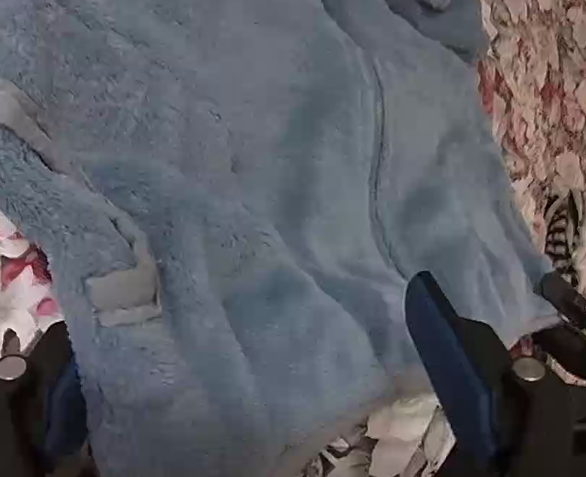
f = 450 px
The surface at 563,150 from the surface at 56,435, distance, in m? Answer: ~0.782 m.
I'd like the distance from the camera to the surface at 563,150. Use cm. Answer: ~64.5 cm.
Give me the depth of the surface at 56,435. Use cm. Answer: ~7.2 cm.
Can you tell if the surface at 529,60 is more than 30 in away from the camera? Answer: No.
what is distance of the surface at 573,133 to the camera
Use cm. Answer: ~65.2 cm.
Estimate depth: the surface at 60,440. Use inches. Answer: ~2.9 in.
